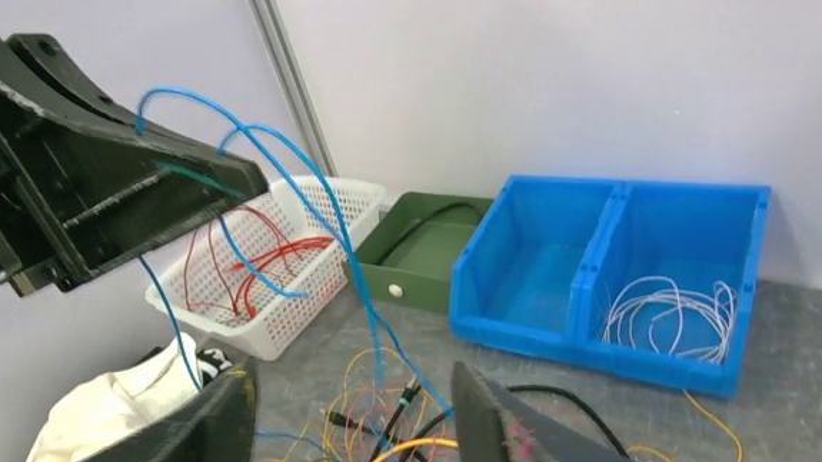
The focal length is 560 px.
The true width of the blue bin is 301 mm.
The blue bin at (556, 248) and the green box at (411, 253) are 224 mm apart.
From where the picture was taken, the green box is about 899 mm away.
